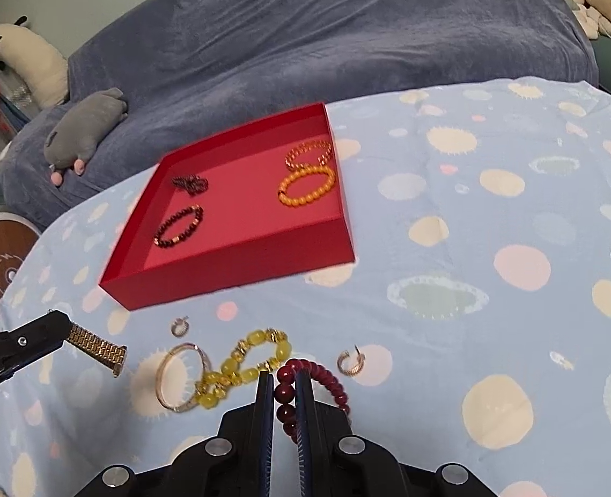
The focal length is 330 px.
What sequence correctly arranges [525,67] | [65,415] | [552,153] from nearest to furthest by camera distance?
[65,415] → [552,153] → [525,67]

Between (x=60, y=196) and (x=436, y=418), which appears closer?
(x=436, y=418)

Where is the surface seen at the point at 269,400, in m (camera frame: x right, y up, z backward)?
(-0.011, -0.047, -0.095)

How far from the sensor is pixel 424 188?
12.05 inches

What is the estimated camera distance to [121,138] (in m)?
1.00

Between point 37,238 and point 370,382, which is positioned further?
point 37,238

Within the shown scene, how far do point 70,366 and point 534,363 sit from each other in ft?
1.42

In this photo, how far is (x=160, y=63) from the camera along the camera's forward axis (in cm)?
120.0

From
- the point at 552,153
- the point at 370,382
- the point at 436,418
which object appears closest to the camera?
the point at 436,418

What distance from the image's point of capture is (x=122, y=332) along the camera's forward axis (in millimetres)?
295

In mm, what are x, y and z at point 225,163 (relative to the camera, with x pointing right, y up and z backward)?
(-113, 125, -459)

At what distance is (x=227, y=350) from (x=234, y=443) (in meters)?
0.18

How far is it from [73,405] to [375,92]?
93.9 cm

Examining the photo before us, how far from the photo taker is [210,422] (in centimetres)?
20.5

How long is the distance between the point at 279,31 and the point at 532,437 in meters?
1.31

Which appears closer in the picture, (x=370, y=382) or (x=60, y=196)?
(x=370, y=382)

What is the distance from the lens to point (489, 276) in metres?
0.22

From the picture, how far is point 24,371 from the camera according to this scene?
1.007ft

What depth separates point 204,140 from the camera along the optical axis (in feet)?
1.42

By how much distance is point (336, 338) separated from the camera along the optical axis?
0.23 m

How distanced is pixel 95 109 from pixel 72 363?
1.20 metres

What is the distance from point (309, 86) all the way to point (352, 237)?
0.72 metres

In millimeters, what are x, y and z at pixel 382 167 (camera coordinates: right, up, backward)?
(83, 89, -349)
